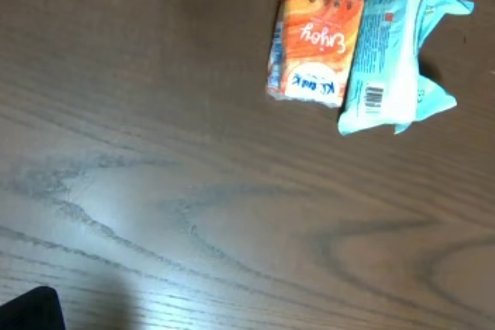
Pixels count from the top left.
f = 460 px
Can you see if the teal packet at pixel (394, 96) is left of the fingertips? (Y/N) -> N
how far is the orange box at pixel (319, 19) off the gripper centerline, left or right in millimeters? -> right: 26mm
Along the line the hand is pointing, how far ahead of the fingertips does the teal packet at pixel (394, 96) lie in millimeters? -> around 228mm
if the hand moves 100mm straight ahead, does it still fall short of the orange box at pixel (319, 19)
(Y/N) -> Y
